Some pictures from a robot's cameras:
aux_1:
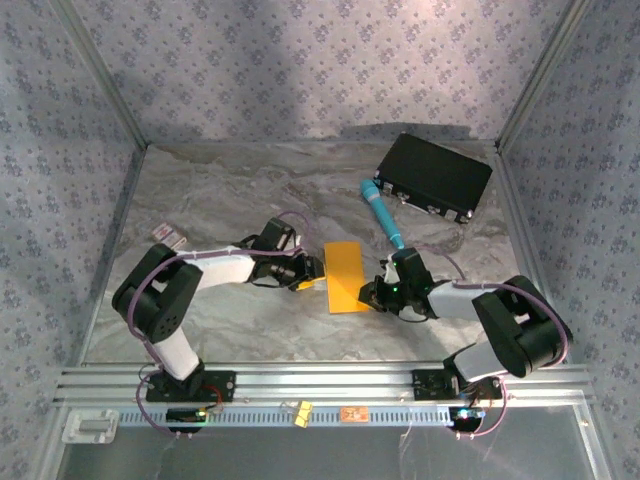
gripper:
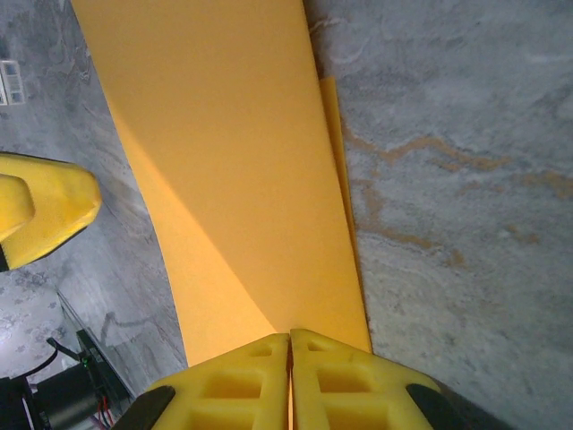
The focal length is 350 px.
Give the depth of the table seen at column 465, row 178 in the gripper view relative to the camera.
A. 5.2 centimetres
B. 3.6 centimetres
A
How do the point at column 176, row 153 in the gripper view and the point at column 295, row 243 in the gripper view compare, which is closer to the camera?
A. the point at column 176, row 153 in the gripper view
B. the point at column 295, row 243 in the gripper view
B
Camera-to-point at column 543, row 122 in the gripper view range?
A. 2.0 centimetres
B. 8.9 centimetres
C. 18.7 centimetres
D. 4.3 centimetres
D
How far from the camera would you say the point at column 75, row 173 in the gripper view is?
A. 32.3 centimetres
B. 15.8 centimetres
B
